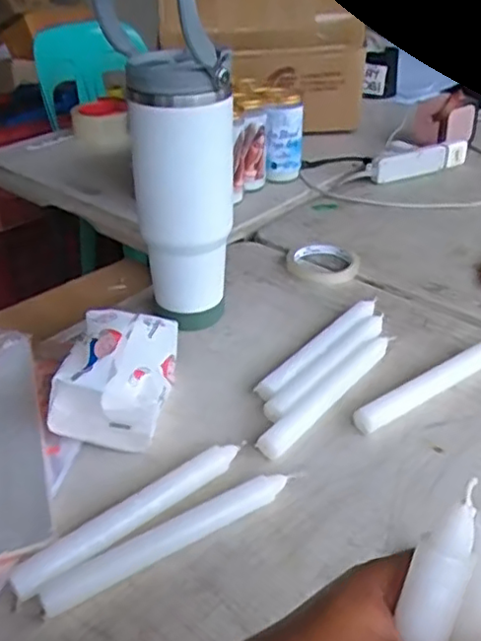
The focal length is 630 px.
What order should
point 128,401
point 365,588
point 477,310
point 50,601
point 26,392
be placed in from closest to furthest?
point 365,588, point 50,601, point 128,401, point 26,392, point 477,310

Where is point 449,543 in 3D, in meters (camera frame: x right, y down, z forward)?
(0.083, 0.089, 0.252)

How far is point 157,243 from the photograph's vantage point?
63.5 centimetres

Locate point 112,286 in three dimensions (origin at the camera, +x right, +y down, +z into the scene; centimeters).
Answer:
(-19.0, -5.1, 92.5)

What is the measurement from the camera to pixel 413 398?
1.937ft

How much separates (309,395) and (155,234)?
221 mm

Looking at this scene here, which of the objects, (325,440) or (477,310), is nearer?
(325,440)

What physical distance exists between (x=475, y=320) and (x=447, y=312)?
31 millimetres

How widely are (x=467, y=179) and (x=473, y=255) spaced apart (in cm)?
27.6

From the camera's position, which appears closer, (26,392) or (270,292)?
(26,392)

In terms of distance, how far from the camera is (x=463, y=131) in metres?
1.146

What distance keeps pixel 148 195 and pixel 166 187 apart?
0.019 metres

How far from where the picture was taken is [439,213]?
93.9cm

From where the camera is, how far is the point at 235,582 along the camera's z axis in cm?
43.6

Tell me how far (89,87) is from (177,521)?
5.686 feet

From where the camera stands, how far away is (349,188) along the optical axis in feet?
3.420

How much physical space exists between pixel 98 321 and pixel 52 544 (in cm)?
20.8

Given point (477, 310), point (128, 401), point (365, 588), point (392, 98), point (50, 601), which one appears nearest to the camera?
point (365, 588)

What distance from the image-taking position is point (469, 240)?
86.0 cm

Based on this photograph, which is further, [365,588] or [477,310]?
[477,310]

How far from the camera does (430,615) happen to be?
25.3cm

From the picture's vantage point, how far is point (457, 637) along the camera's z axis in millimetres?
258

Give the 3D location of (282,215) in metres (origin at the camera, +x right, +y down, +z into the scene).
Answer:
(0.064, -0.162, 0.976)
